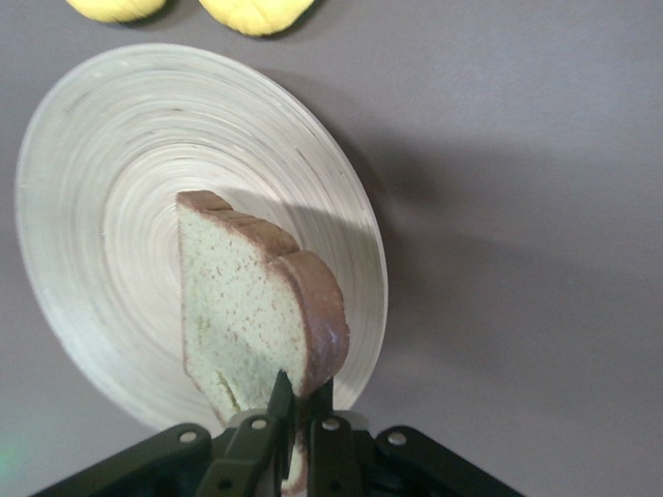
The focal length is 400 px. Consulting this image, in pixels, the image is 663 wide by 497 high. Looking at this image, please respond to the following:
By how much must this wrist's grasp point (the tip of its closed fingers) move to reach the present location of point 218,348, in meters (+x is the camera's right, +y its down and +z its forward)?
(-0.046, -0.011, 0.032)

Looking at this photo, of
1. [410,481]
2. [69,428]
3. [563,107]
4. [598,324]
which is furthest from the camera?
[69,428]

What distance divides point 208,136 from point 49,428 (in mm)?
413

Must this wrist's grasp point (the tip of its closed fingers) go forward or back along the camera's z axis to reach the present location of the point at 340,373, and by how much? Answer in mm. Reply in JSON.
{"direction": "forward", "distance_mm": 105}

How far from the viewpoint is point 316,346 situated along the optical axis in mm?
136

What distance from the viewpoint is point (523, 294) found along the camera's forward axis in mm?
253

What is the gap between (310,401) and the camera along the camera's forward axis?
136 mm

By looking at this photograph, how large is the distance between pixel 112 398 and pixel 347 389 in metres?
0.221

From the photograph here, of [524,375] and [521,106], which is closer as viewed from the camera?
[521,106]

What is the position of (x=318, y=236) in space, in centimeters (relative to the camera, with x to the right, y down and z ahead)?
(-1.0, -0.9, 25.3)

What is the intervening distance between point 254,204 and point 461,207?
0.135m

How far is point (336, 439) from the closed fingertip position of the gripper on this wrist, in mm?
55

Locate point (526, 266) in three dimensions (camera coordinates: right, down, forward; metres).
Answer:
(0.119, 0.010, 0.248)

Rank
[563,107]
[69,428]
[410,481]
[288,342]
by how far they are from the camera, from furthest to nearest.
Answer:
[69,428], [563,107], [288,342], [410,481]

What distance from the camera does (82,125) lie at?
0.894 ft

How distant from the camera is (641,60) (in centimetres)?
20.2

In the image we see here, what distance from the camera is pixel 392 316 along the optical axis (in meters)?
0.284

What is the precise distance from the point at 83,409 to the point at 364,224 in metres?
0.390

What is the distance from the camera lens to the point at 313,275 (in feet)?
0.483

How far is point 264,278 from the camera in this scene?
0.157 metres

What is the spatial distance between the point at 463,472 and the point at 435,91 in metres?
0.204

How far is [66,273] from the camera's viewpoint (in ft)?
1.057

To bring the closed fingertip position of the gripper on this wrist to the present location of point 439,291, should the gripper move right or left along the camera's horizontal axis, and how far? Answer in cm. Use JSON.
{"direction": "right", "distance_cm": 8.2}

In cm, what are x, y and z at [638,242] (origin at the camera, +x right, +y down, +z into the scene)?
(17.3, -0.4, 22.6)

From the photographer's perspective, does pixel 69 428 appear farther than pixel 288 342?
Yes

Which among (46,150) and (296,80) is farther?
(46,150)

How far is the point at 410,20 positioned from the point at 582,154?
0.404ft
